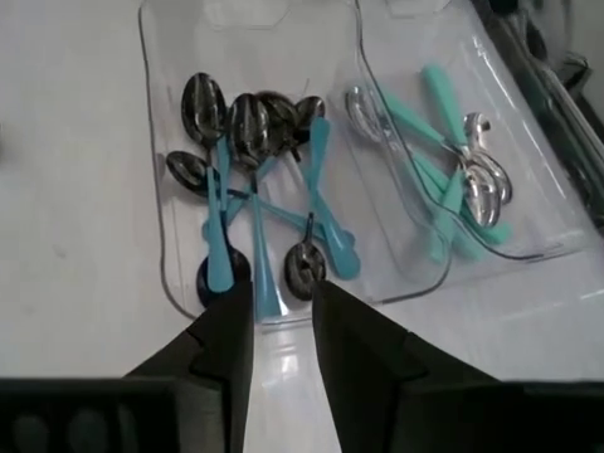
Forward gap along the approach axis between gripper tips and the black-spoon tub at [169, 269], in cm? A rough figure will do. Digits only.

20

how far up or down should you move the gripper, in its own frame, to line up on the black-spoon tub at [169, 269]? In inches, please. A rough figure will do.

4 down

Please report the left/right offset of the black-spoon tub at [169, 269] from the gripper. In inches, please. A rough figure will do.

3 to the left

